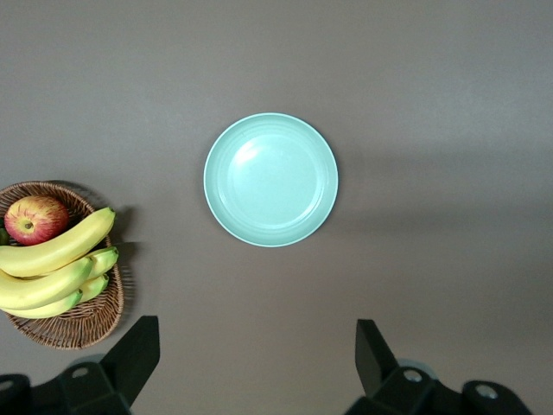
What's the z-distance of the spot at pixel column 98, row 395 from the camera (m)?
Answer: 0.088 m
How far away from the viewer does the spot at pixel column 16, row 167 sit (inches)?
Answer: 20.5 in
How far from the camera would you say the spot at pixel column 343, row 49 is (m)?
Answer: 0.480 m
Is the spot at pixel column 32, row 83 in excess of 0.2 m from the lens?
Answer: Yes
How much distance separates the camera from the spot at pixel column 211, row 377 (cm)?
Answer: 59.0 cm
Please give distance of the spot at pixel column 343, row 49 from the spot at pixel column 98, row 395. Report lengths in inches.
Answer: 19.8 in
